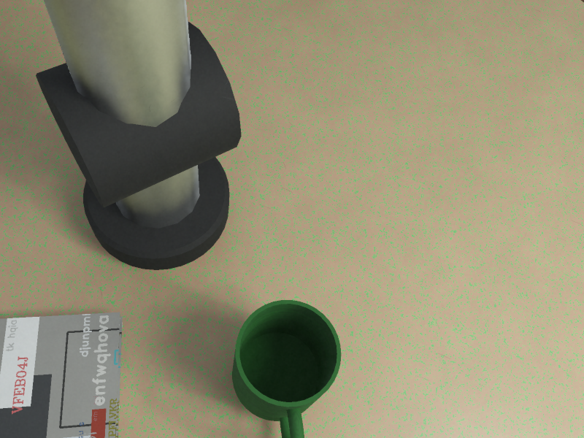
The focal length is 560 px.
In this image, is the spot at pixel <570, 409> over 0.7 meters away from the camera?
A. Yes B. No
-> B.
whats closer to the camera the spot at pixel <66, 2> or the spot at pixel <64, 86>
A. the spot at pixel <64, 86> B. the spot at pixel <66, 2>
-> B.
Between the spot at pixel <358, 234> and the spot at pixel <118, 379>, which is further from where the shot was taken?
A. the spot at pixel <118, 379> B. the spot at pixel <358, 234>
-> B.
